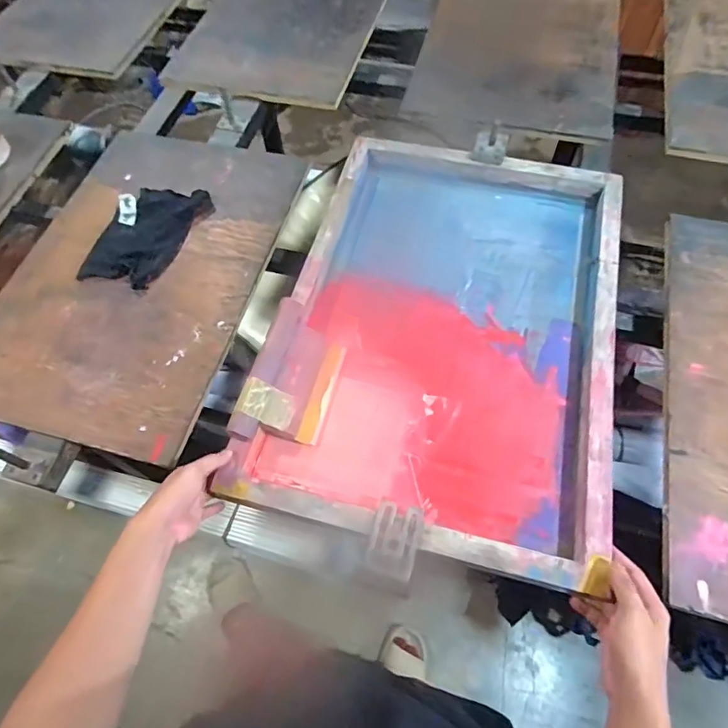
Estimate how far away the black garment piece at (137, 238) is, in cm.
83.1
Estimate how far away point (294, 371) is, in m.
0.644
